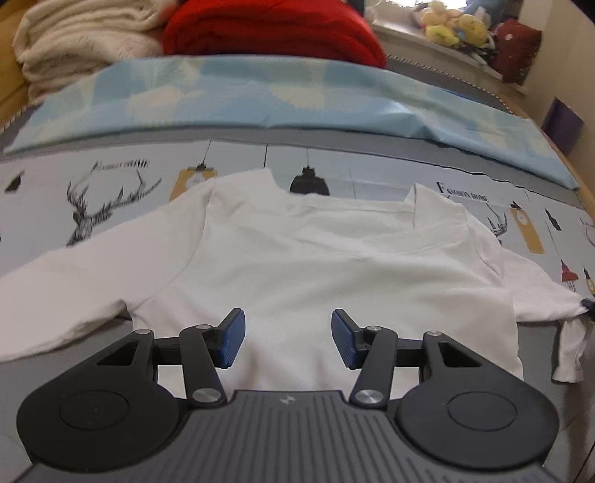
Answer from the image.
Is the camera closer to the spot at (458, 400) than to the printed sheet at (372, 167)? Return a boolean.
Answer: true
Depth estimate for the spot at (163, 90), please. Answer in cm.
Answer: 49.3 centimeters
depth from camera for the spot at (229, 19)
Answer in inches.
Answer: 18.0 inches
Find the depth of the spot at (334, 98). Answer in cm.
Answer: 52.7 centimeters
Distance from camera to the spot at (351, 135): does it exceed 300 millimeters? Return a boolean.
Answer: true
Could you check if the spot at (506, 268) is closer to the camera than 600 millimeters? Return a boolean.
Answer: true
